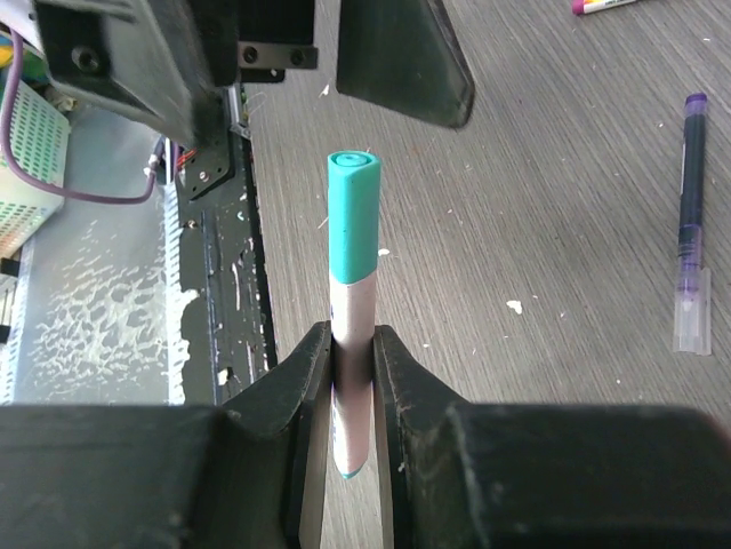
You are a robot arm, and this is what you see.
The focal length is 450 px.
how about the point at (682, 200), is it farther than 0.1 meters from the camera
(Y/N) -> Y
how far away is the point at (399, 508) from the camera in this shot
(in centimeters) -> around 6.3 centimeters
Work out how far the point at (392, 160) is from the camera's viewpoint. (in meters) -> around 0.357 meters
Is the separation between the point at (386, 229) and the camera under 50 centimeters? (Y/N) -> Y
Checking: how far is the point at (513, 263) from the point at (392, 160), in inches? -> around 5.3 inches
